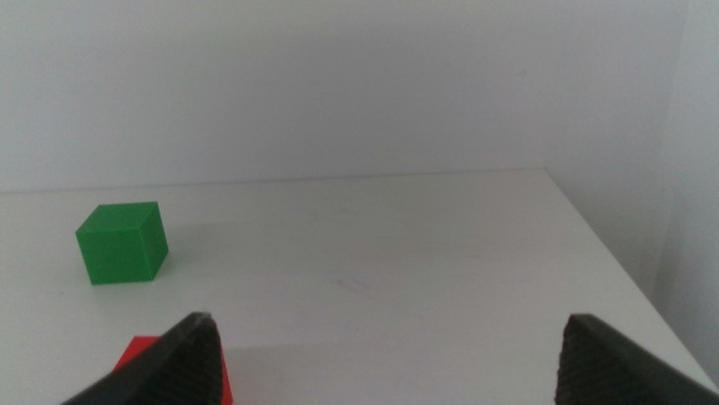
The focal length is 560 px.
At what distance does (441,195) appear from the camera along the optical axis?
0.595 metres

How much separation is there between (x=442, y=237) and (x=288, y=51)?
0.841 feet

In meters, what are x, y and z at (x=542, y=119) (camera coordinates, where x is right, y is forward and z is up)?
(0.208, 0.640, 0.095)

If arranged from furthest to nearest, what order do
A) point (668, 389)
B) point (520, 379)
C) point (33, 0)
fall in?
1. point (33, 0)
2. point (520, 379)
3. point (668, 389)

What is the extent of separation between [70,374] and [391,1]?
0.439 m

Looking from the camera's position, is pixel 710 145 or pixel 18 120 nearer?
pixel 710 145

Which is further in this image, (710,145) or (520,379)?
(710,145)

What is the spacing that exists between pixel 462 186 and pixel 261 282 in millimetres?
261

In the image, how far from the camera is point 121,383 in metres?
0.085

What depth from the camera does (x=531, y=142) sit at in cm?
65.2

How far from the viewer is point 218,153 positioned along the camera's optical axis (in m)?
0.640

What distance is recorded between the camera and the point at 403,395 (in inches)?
13.61

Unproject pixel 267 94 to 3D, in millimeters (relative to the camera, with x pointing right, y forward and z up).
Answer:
(-100, 615, 118)

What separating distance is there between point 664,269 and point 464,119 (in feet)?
0.975

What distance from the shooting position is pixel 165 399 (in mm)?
89

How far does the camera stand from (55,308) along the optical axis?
0.431m

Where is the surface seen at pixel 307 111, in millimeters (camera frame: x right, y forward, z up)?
(-58, 626, 101)

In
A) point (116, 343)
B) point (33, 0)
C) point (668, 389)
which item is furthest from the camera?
point (33, 0)

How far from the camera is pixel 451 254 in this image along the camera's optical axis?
0.492 meters

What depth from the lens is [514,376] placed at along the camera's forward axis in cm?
36.0

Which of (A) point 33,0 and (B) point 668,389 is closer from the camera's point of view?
(B) point 668,389

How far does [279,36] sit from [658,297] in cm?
53.4

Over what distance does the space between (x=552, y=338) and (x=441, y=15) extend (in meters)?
0.351
